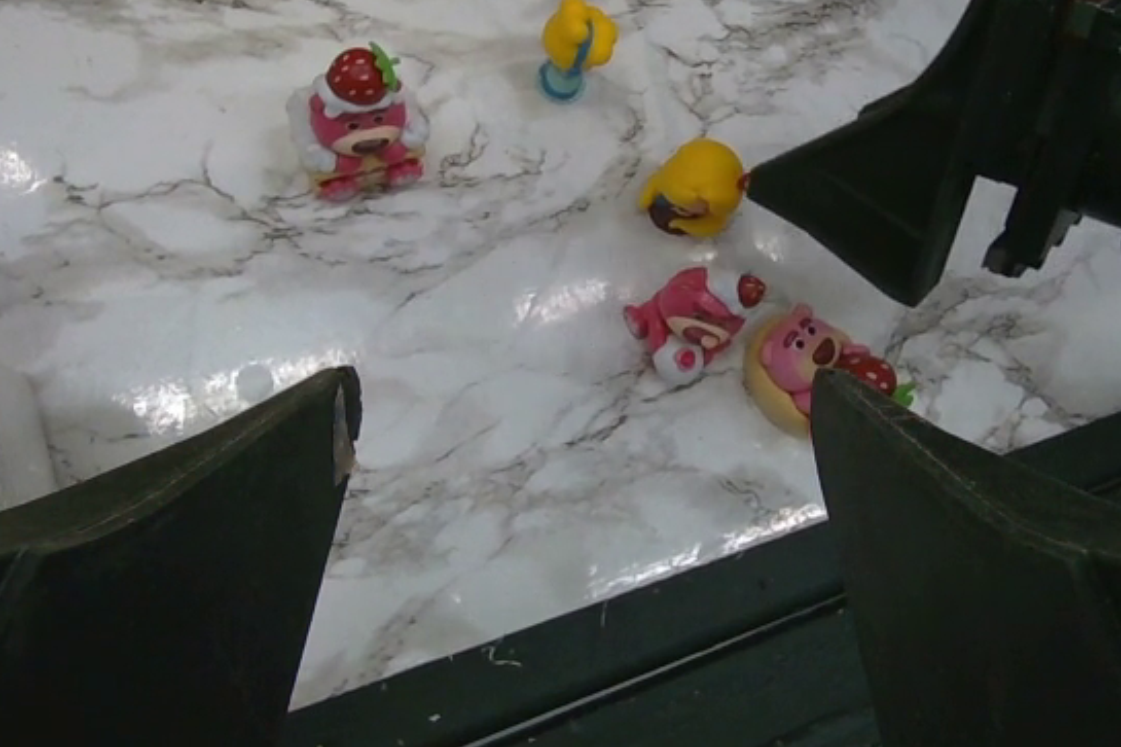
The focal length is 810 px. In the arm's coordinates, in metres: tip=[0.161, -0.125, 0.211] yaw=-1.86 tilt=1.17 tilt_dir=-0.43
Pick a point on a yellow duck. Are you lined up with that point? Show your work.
Yellow duck: pixel (690, 196)
Spot straight below the gripper: (459, 458)
Error right in the picture ≈ 0.088 m
Error up in the picture ≈ 0.108 m
Picture right, in the arm's axes = (cos(yaw), sin(yaw)) = (cos(-1.86), sin(-1.86)) = (-0.285, -0.958)
Picture up, in the arm's axes = (-sin(yaw), cos(yaw)) = (0.958, -0.285)
Move = error right × picture right + error up × picture up = 0.088 × (-0.285, -0.958) + 0.108 × (0.958, -0.285) = (0.078, -0.115) m
New position = tip + move = (0.161, -0.125) + (0.078, -0.115) = (0.239, -0.240) m
Length of the move = √(0.078² + (-0.115)²) = 0.139 m
Lined up (within 0.02 m)? 0.139 ≥ 0.02, so no
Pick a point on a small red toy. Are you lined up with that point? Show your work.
Small red toy: pixel (700, 309)
Spot straight below the gripper: (459, 458)
Error right in the picture ≈ 0.089 m
Error up in the picture ≈ 0.057 m
Picture right, in the arm's axes = (cos(yaw), sin(yaw)) = (cos(-1.86), sin(-1.86)) = (-0.285, -0.958)
Picture up, in the arm's axes = (-sin(yaw), cos(yaw)) = (0.958, -0.285)
Move = error right × picture right + error up × picture up = 0.089 × (-0.285, -0.958) + 0.057 × (0.958, -0.285) = (0.029, -0.102) m
New position = tip + move = (0.161, -0.125) + (0.029, -0.102) = (0.190, -0.227) m
Length of the move = √(0.029² + (-0.102)²) = 0.106 m
Lined up (within 0.02 m)? 0.106 ≥ 0.02, so no
